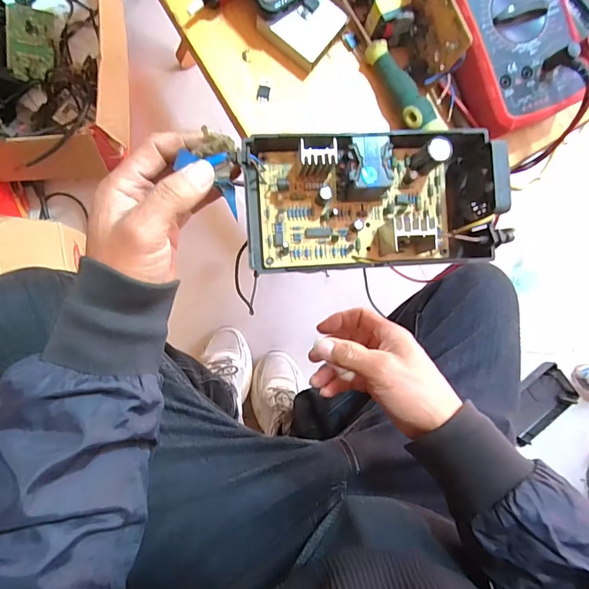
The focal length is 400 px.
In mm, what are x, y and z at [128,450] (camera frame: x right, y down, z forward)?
(-117, 110, 281)

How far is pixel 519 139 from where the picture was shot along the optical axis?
1.081 feet

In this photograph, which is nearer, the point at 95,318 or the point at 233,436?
the point at 95,318

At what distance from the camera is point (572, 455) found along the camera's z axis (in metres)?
0.95

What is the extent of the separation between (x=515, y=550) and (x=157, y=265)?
32.9cm

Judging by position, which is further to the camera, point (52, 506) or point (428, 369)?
point (428, 369)

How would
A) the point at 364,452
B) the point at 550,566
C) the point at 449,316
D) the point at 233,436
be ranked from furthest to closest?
the point at 449,316
the point at 364,452
the point at 233,436
the point at 550,566

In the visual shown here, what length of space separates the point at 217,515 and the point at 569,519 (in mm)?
283

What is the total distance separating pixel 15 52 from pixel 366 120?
31.25 inches

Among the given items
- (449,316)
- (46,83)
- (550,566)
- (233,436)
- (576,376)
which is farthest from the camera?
(576,376)

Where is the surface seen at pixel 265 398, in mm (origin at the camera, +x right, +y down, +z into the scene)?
(-55, 195, 750)

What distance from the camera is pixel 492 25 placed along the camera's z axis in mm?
286

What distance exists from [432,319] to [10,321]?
0.46m

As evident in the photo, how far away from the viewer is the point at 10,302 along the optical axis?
30.7cm

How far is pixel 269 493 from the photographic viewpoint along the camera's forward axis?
1.269ft

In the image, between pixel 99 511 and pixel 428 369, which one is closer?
pixel 99 511

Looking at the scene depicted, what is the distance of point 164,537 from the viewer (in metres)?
0.35

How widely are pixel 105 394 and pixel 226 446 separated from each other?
159mm

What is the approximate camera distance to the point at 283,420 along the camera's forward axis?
2.285 ft

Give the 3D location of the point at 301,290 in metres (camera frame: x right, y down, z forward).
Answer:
(0.015, -0.009, 0.857)

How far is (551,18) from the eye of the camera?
293 millimetres

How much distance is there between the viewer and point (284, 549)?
0.38m

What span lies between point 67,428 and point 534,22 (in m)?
0.42
